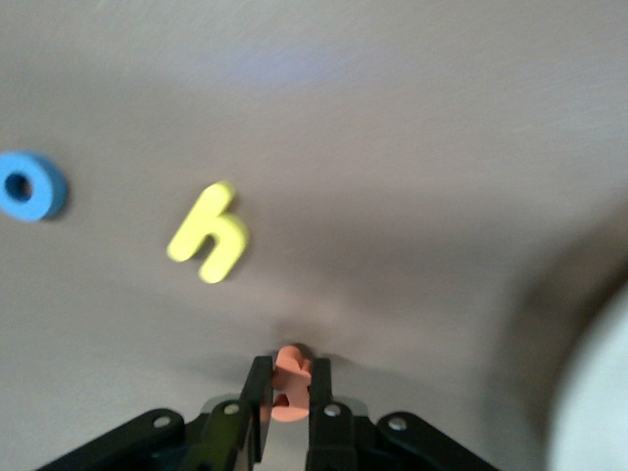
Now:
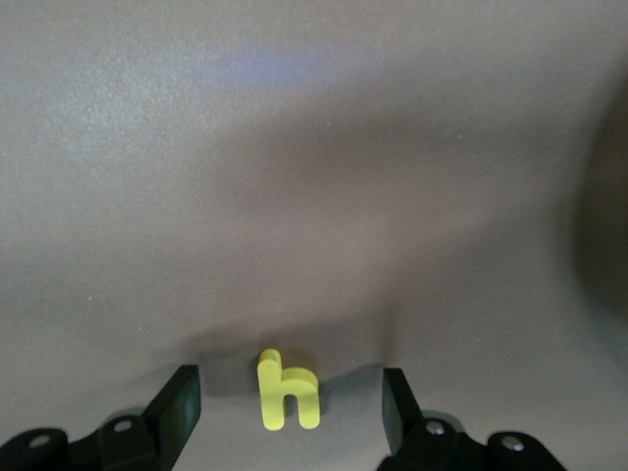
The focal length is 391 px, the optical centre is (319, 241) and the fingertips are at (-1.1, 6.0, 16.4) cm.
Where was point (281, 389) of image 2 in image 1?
[210, 224]
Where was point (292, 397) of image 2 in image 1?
[212, 242]
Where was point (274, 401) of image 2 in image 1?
[196, 229]
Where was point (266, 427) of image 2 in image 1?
[167, 250]
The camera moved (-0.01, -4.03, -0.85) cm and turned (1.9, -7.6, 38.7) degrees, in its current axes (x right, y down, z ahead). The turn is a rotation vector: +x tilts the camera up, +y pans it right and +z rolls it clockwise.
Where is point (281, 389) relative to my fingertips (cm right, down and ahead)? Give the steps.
Same point in image 1: (210, 224)
Lens distortion: small
With the camera's turn undone = (210, 224) rotated by (-1.9, 7.6, -38.7) degrees = (277, 290)
Parallax in y = 290 − 389 = -99 px
Pixels from centre = 290 − 241 = 49 px
Depth = (focal length × move down − pixels from centre × move ahead) / parallax = (391 × (-4.03) − 49 × (-0.85)) / (-99) = (-1575.73 − (-41.65)) / (-99) = -1534.08 / (-99) = 15.5 cm
Right of the camera = (x − centre x) × depth / focal length = (281 − 319) × 15.5 / 391 = -1.5 cm
Down from the camera = (y − centre y) × depth / focal length = (389 − 241) × 15.5 / 391 = 5.9 cm
Offset = (right, down, depth) − fingertips = (-1.5, 5.9, 15.5) − (-1.1, 6.0, 16.4) = (-0.4, -0.1, -0.9) cm
If I closed now, would that point be between the fingertips? yes
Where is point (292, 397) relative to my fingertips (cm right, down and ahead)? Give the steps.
Same point in image 1: (212, 242)
Lens distortion: small
With the camera's turn undone = (212, 242) rotated by (-1.9, 7.6, -38.7) degrees = (290, 303)
Parallax in y = 303 − 397 = -94 px
Pixels from centre = 303 − 241 = 62 px
Depth = (focal length × move down − pixels from centre × move ahead) / parallax = (391 × (-4.03) − 62 × (-0.85)) / (-94) = (-1575.73 − (-52.7)) / (-94) = -1523.03 / (-94) = 16.2 cm
Right of the camera = (x − centre x) × depth / focal length = (292 − 319) × 16.2 / 391 = -1.1 cm
Down from the camera = (y − centre y) × depth / focal length = (397 − 241) × 16.2 / 391 = 6.5 cm
Offset = (right, down, depth) − fingertips = (-1.1, 6.5, 16.2) − (-1.1, 6.0, 16.4) = (0.0, 0.5, -0.2) cm
If I closed now, would that point be between the fingertips? yes
